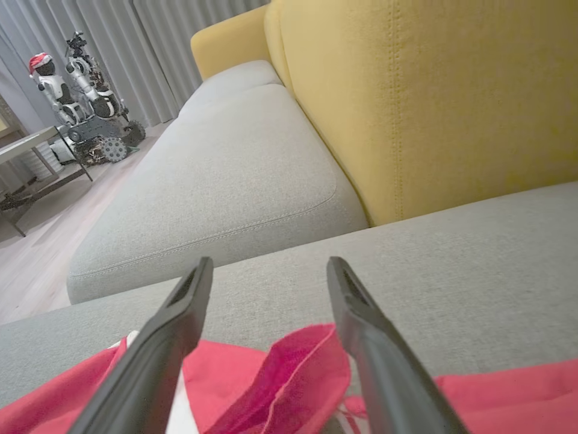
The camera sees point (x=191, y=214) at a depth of 52.4 centimetres.
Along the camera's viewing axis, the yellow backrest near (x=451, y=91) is 35.5 centimetres out.
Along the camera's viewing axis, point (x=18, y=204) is 201.9 centimetres out.
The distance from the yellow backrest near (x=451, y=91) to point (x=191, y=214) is 41.7 centimetres.
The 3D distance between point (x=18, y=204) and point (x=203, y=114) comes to 189.7 centimetres.
